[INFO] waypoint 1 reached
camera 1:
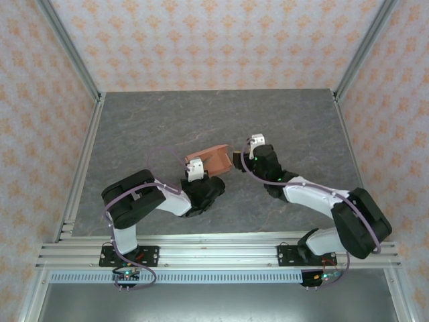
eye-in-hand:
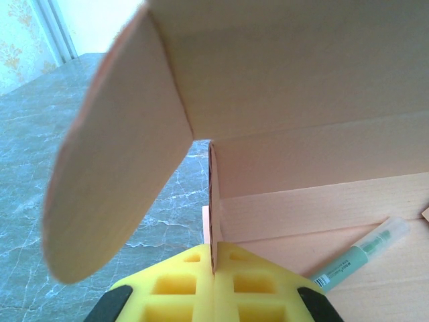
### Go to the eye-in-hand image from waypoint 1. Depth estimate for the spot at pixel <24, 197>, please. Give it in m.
0.230 m

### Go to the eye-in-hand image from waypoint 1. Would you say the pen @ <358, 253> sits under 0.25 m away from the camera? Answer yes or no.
yes

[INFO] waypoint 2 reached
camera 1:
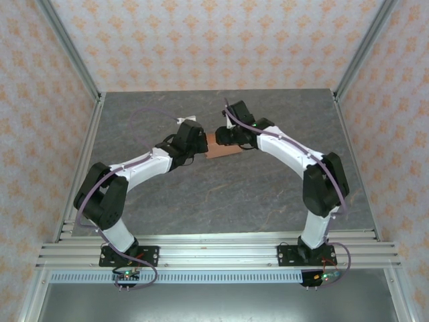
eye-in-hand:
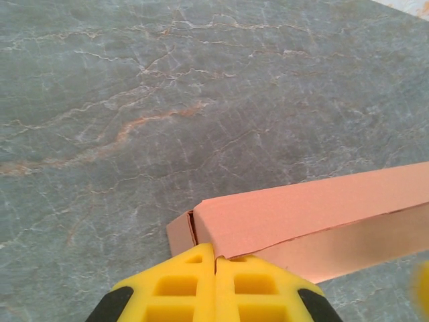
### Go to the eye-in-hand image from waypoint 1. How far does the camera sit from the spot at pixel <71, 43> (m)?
0.591 m

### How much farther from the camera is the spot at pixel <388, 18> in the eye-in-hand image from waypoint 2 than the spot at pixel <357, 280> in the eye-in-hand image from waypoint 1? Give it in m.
0.286 m

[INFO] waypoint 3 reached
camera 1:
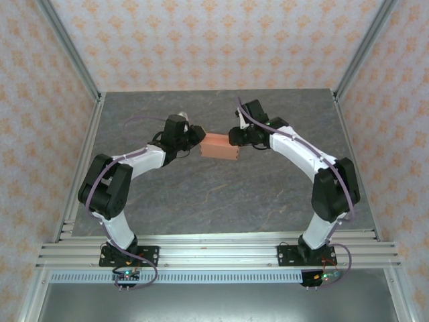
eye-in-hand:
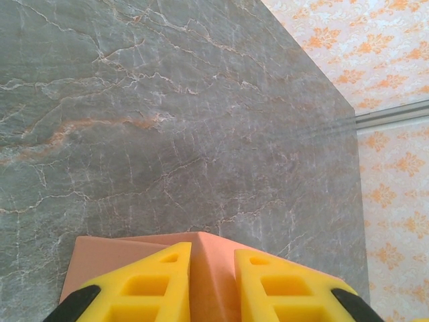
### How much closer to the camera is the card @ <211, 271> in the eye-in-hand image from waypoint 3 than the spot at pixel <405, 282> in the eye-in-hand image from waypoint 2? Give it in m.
0.186 m

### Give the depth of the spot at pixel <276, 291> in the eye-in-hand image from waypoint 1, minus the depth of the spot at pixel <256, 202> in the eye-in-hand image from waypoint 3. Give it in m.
-0.240 m

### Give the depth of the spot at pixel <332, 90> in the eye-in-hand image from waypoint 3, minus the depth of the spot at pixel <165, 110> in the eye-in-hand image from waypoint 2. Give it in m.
0.332 m

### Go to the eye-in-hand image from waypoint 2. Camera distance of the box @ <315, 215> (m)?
0.106 m

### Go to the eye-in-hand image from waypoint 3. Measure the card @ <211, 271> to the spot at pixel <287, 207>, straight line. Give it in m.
0.290 m

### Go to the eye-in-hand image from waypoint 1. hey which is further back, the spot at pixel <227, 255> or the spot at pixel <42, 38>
the spot at pixel <42, 38>

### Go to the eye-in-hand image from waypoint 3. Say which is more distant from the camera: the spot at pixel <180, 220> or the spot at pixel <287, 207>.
the spot at pixel <287, 207>

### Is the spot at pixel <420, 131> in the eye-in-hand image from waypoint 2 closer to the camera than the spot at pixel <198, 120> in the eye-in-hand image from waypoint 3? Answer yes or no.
no

